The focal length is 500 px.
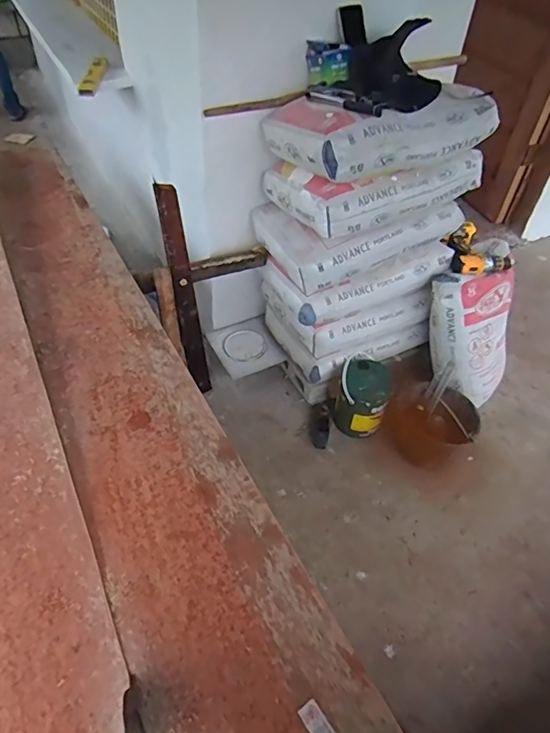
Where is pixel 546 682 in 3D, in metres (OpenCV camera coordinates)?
(0.642, 0.749, 1.174)

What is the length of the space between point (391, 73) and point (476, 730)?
5.066 ft

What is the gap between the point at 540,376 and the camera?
1.932m

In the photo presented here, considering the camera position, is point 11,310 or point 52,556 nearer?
point 52,556

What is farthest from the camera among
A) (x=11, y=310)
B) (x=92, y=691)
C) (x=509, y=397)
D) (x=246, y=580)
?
(x=509, y=397)

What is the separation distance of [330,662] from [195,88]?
1.334 m

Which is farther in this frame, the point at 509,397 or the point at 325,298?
the point at 509,397

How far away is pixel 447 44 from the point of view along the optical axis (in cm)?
151.2

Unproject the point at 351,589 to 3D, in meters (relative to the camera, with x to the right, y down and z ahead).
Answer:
(0.208, 0.605, 1.347)

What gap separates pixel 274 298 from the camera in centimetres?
167.5

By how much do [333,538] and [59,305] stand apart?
3.313 feet

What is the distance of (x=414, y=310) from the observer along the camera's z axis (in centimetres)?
169.6

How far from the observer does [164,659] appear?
73.4 centimetres

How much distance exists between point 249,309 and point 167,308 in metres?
0.457

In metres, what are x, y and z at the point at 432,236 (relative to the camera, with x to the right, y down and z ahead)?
(0.481, -0.397, 1.512)

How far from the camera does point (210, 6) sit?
118.4 centimetres

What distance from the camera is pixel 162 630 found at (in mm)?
765

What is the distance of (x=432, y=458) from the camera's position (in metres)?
1.599

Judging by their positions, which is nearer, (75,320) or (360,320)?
(75,320)

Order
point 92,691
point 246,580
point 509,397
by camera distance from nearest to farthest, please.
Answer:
point 92,691, point 246,580, point 509,397

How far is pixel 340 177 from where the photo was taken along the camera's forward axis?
1199 mm

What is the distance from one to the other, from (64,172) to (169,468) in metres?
1.518

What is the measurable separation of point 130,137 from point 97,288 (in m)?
0.984
